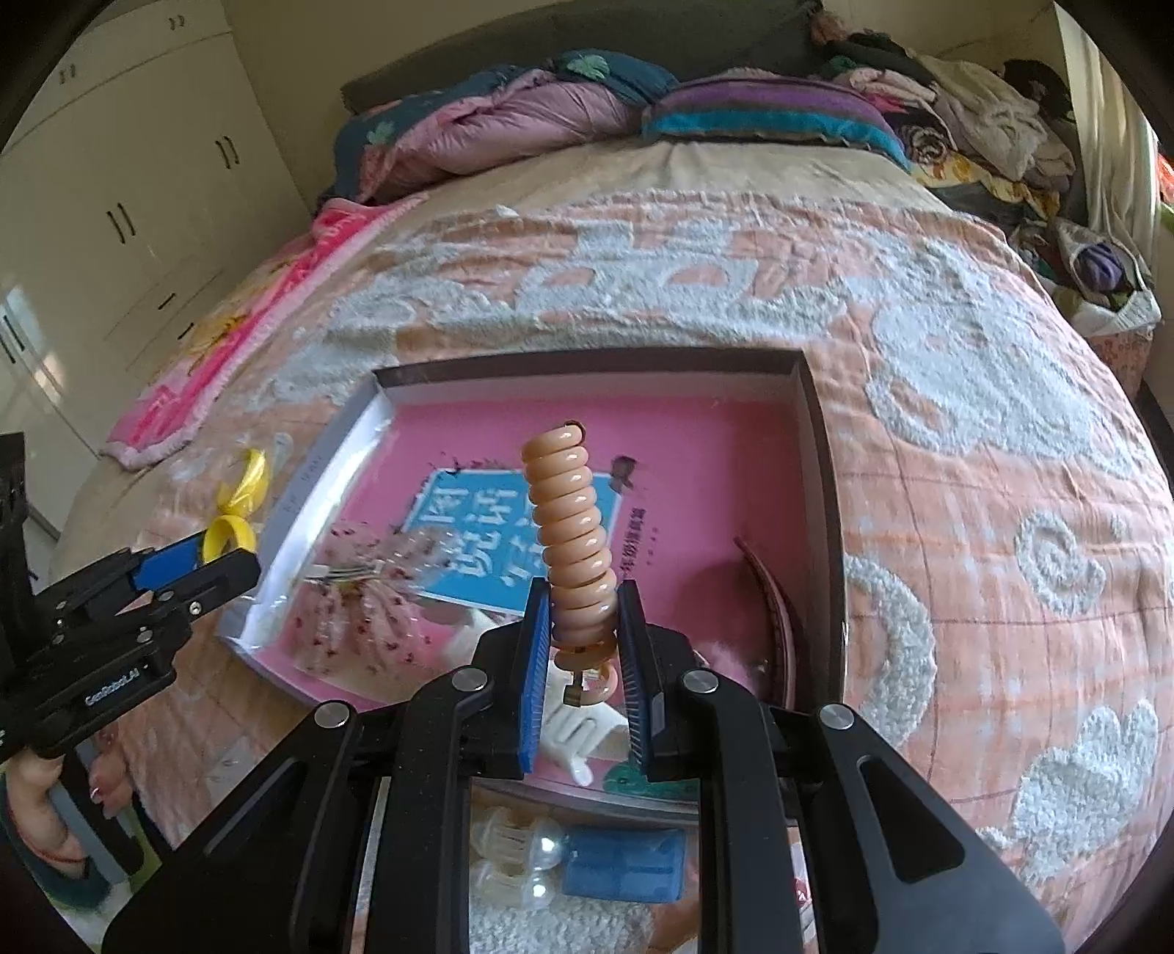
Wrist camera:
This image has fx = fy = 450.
Query: Pulled directly away from the camera, would the blue card at (486, 508) lead the way ahead of the orange spiral hair roller?
Result: yes
Query: Would an on-camera flash light the blue card at (486, 508) more strongly than the orange spiral hair roller?
Result: no
